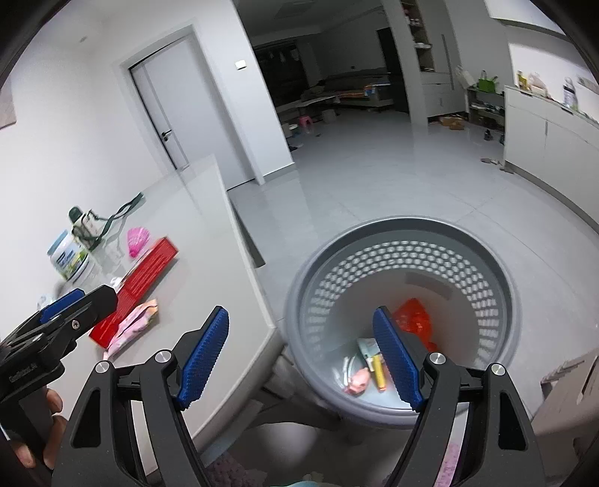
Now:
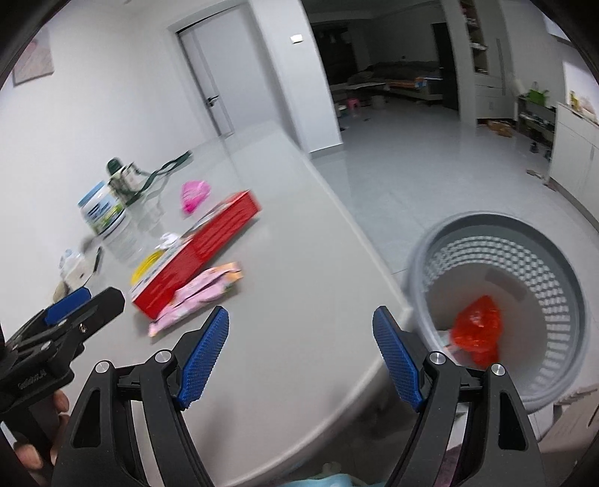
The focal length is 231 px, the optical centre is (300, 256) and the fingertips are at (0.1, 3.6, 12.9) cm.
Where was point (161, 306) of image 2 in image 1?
[109, 337]
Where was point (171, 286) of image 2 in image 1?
[115, 321]
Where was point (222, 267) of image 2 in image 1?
[147, 303]
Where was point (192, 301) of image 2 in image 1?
[129, 332]
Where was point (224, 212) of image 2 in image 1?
[148, 257]
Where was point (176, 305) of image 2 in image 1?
[118, 335]
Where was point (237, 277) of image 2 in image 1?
[155, 310]
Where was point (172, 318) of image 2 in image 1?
[117, 346]
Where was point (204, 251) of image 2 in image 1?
[136, 291]
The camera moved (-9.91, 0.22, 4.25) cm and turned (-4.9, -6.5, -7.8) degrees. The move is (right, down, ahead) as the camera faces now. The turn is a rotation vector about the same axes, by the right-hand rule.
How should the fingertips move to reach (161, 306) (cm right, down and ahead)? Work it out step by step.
Same point in image 1: (109, 337)
Lens distortion: too large to triangulate
Depth: about 23.2 cm
Right of the camera: about -16.4 cm
Down from the camera: about 6.0 cm
Offset = (right, down, depth) - fingertips = (-16.4, 6.0, 23.2) - (0.1, 3.6, 12.9) = (-16.5, 2.4, 10.3) cm
Would closing now pinch that exact spot? no
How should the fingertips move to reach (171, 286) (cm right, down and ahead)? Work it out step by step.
Same point in image 1: (115, 321)
Lens distortion: too large to triangulate
Depth: about 24.0 cm
Right of the camera: about -15.2 cm
Down from the camera: about 3.6 cm
Offset = (right, down, depth) - fingertips = (-15.2, 3.6, 24.0) - (0.1, 3.6, 12.9) = (-15.3, 0.0, 11.1) cm
Would closing now pinch that exact spot? no
